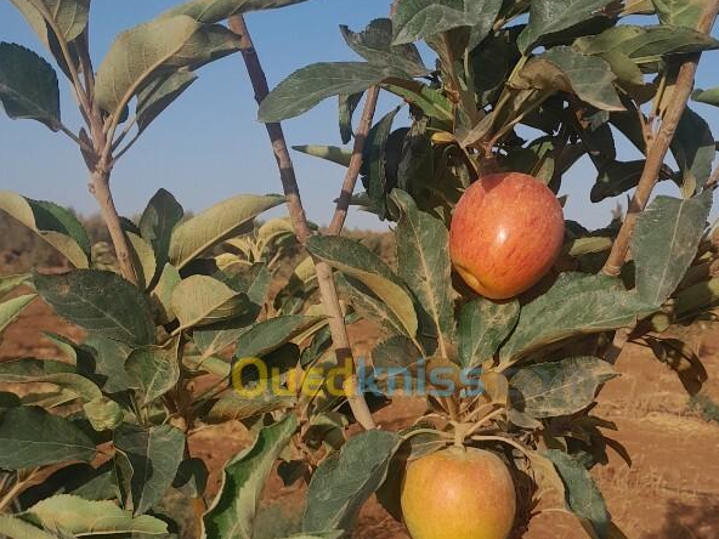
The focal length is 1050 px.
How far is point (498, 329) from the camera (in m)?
0.639
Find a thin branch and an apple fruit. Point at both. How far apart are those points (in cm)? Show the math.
Thin branch: at (275, 132), depth ≈ 65.6 cm
Apple fruit: at (505, 233), depth ≈ 60.5 cm
Difference in the image plane ≈ 15.6 cm
Depth difference = 65.6 − 60.5 = 5.1 cm
Straight-line distance = √(difference in the image plane² + depth difference²) = √(15.6² + 5.1²) = 16.4 cm
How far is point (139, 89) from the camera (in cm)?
60.6
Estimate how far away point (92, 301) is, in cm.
59.6
